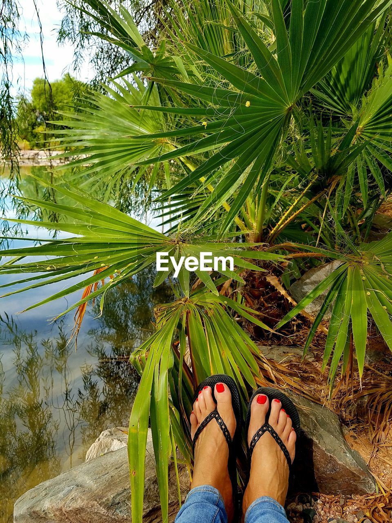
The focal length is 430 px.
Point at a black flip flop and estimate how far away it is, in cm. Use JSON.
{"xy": [223, 427], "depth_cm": 76.8}
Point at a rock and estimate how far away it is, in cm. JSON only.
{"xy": [326, 454], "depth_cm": 70.0}
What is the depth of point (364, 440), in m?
0.75
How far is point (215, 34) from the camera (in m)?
0.92
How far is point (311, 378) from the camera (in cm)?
84.2
